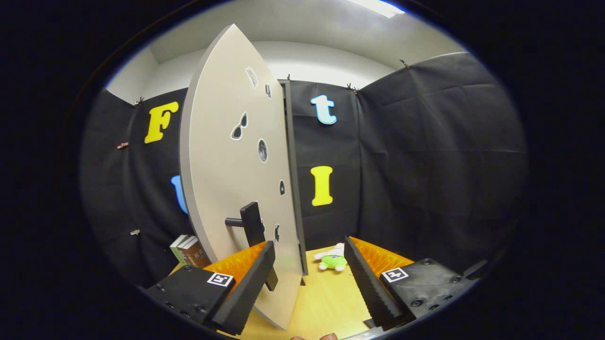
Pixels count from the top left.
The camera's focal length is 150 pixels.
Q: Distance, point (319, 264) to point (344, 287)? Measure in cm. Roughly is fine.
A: approx. 20 centimeters
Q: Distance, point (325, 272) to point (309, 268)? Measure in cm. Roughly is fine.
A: approx. 9 centimeters
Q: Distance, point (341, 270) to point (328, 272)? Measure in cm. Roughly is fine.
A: approx. 7 centimeters
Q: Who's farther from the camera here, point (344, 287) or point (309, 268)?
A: point (309, 268)
